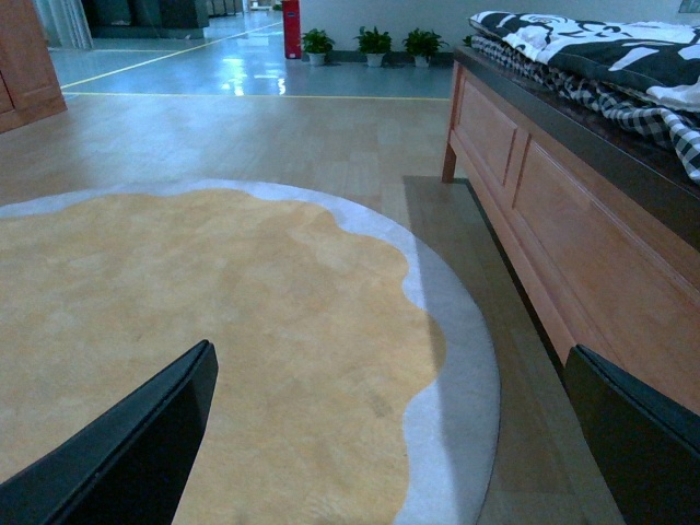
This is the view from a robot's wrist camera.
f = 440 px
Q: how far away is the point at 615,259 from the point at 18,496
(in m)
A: 0.567 metres
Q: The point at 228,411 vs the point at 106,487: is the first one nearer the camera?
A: Nope
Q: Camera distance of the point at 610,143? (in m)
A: 0.485 metres
